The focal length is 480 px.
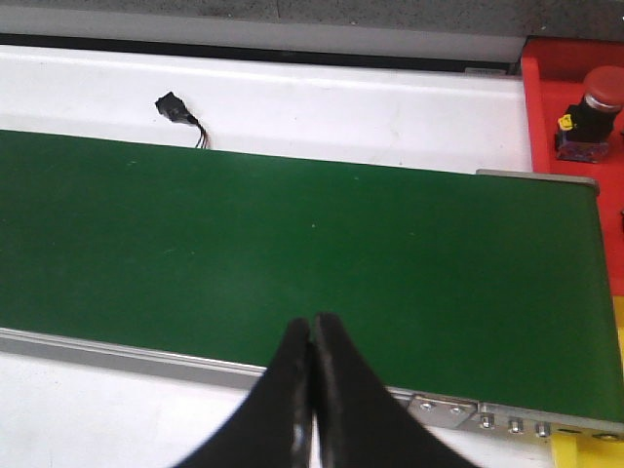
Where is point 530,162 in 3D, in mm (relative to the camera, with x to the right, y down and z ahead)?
(183, -52, 408)

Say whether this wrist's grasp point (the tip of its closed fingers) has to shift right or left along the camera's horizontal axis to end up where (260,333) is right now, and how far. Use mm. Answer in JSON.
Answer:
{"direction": "left", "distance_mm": 33}

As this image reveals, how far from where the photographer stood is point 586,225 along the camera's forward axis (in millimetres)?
301

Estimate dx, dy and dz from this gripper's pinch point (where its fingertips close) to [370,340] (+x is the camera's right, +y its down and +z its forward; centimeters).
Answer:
(3.1, 3.5, 15.5)

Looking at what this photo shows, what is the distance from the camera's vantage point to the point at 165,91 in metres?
0.482

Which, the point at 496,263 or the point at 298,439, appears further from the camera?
the point at 496,263

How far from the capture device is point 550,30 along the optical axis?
0.403m

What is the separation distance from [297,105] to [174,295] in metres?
0.240

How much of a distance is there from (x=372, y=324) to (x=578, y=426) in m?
0.114

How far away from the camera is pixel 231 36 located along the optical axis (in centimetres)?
48.4

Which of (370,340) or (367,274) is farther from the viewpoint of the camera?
(367,274)

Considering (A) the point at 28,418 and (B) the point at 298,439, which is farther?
(A) the point at 28,418

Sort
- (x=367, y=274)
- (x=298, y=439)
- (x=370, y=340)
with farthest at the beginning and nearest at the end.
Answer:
(x=367, y=274) → (x=370, y=340) → (x=298, y=439)

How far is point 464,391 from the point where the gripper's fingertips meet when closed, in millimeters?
169

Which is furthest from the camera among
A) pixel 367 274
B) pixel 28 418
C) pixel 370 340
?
pixel 28 418

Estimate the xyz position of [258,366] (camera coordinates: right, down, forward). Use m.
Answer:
(-0.032, 0.080, 0.271)

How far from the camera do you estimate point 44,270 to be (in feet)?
1.012

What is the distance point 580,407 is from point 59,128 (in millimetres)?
474

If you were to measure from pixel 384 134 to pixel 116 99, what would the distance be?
10.52 inches

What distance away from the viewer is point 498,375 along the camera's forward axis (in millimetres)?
258

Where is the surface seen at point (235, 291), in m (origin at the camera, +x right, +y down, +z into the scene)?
(-0.049, 0.041, 0.294)

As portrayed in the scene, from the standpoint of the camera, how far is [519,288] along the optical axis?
11.13 inches

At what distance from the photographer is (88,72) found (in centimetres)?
50.2

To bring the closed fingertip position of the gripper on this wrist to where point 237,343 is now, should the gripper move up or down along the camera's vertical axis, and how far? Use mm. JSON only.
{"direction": "down", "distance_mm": 38}

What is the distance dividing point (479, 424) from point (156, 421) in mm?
208

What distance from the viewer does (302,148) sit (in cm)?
43.2

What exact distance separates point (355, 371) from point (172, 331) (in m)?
0.221
